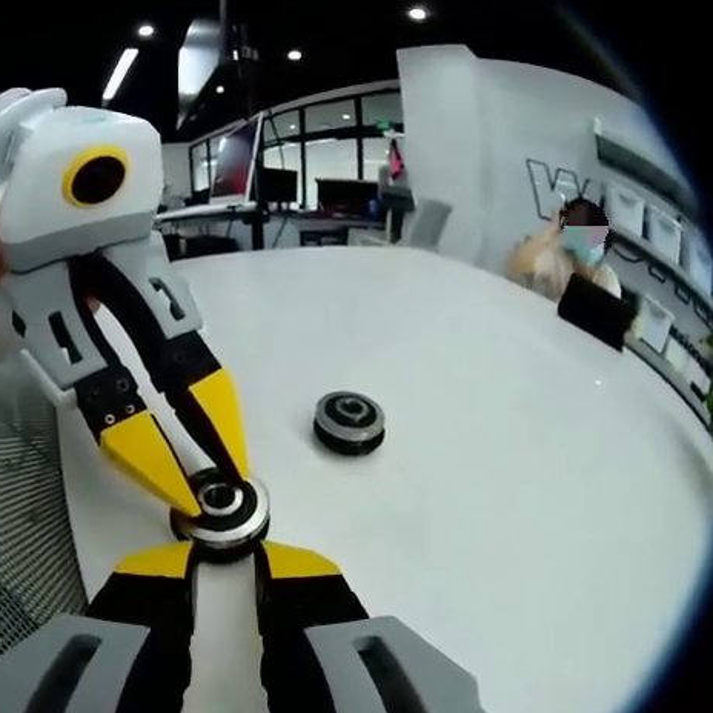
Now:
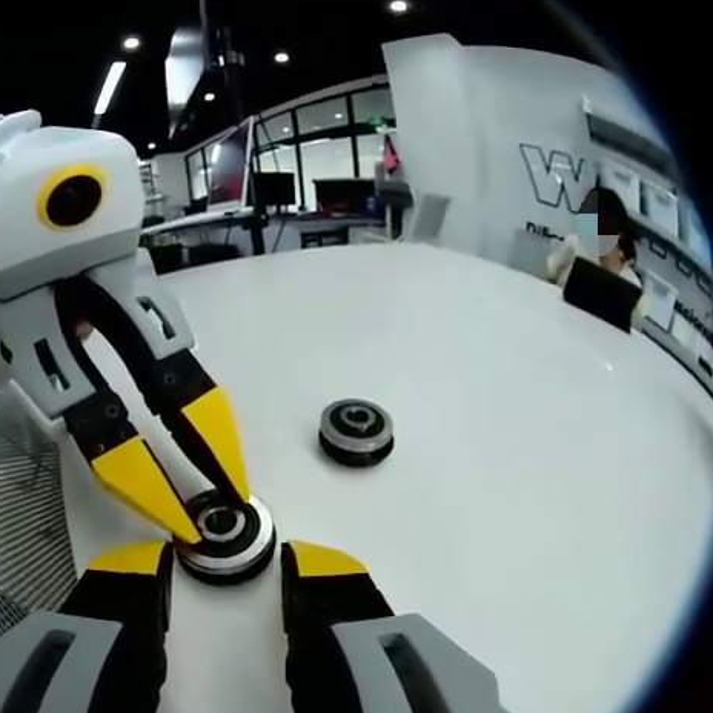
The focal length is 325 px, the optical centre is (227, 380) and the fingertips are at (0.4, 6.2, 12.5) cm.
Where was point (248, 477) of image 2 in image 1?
[248, 456]
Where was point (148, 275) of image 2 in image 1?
[160, 257]
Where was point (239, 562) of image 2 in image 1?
[235, 536]
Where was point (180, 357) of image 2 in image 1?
[189, 337]
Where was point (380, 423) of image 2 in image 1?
[372, 415]
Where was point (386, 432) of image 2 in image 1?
[378, 424]
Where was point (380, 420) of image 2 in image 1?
[372, 412]
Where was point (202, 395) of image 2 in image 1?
[208, 375]
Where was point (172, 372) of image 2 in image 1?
[182, 351]
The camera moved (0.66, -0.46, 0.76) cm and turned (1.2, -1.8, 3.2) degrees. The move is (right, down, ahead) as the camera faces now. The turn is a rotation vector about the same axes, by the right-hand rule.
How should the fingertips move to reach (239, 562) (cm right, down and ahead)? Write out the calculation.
Same point in image 1: (235, 536)
Lens distortion: too large to triangulate
Depth ≈ 10.9 cm
Right of the camera ≈ 0.5 cm
Down from the camera ≈ 6.8 cm
Offset = (right, down, depth) - fingertips = (0.5, 6.8, 10.9) - (0.4, 6.2, 12.5) = (0.1, 0.6, -1.6) cm
Between the fingers? yes
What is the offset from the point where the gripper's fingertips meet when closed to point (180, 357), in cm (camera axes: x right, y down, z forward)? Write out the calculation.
Same point in image 1: (189, 337)
Lens distortion: small
Corrected for the turn = (189, 337) rotated by (-1.2, 1.8, -3.2) degrees = (197, 346)
Disparity in x = 197 - 180 = 17 px
Pixels from centre = 197 - 227 = -30 px
Depth = (focal length × move right - pixels from centre × move ahead) / disparity = (325 × 0.66 - (-30) × 0.76) / 17 = (214.5 - (-22.8)) / 17 = 237.3 / 17 = 14.0 cm
Right of the camera = (x - centre x) × depth / focal length = (180 - 227) × 14.0 / 325 = -2.0 cm
Down from the camera = (y - centre y) × depth / focal length = (357 - 380) × 14.0 / 325 = -1.0 cm
Offset = (right, down, depth) - fingertips = (-2.0, -1.0, 14.0) - (0.4, 6.2, 12.5) = (-2.4, -7.2, 1.5) cm
Between the fingers? no
